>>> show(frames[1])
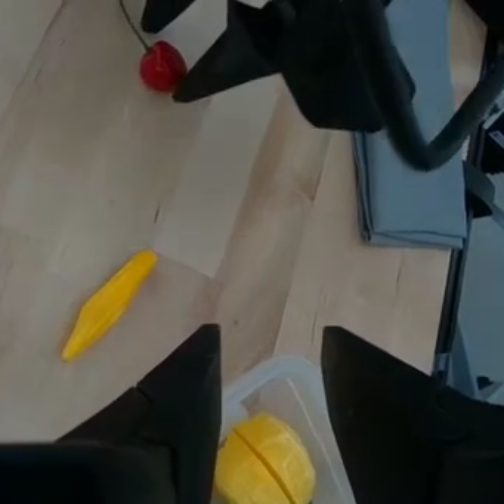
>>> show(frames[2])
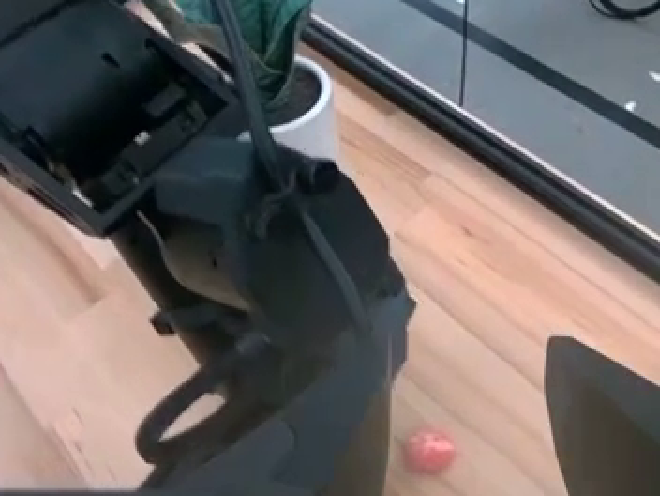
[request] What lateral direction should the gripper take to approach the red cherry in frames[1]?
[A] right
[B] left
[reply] B
